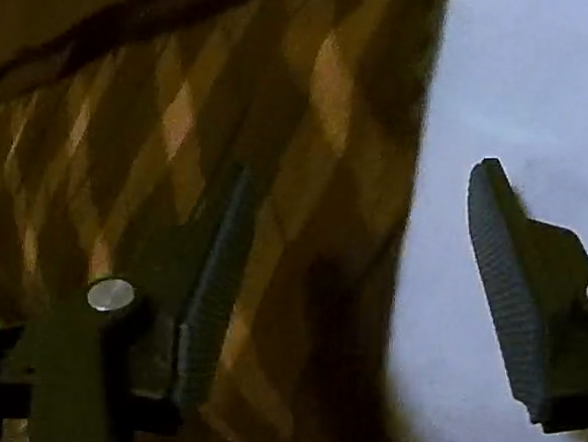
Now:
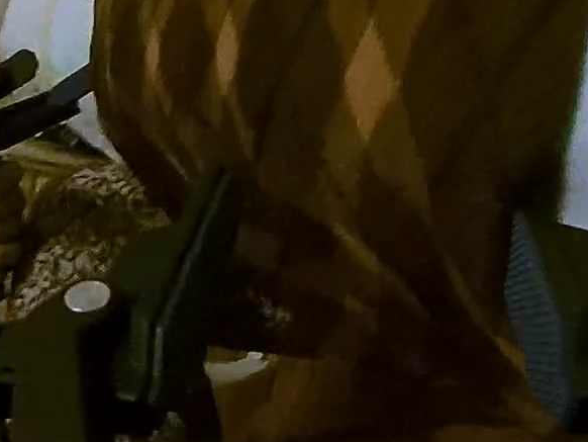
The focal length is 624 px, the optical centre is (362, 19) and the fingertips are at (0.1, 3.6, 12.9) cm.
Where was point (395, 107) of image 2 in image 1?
[248, 348]
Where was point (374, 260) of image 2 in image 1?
out of view
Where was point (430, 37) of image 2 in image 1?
[273, 297]
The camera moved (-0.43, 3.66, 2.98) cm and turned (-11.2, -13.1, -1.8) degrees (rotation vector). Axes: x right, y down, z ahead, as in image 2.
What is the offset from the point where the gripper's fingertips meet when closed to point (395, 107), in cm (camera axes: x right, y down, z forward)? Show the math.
In image 1: (248, 348)
Lens distortion: too large to triangulate
Depth ≈ 13.5 cm
Right of the camera = (x − centre x) × depth ÷ focal length = (395 − 362) × 13.5 ÷ 624 = 0.7 cm
Down from the camera = (y − centre y) × depth ÷ focal length = (107 − 19) × 13.5 ÷ 624 = 1.9 cm
Offset = (right, down, depth) − fingertips = (0.7, 1.9, 13.5) − (0.1, 3.6, 12.9) = (0.6, -1.7, 0.6) cm
If I closed now, would that point be between the fingertips? maybe
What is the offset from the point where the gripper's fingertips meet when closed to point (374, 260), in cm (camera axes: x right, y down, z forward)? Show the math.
In image 1: out of view, so can't triangulate
Depth ≈ 14.7 cm
Right of the camera ≈ 0.3 cm
Down from the camera ≈ 6.0 cm
Offset = (right, down, depth) − fingertips = (0.3, 6.0, 14.7) − (0.1, 3.6, 12.9) = (0.2, 2.4, 1.8) cm
If I closed now, would that point be between the fingertips? no
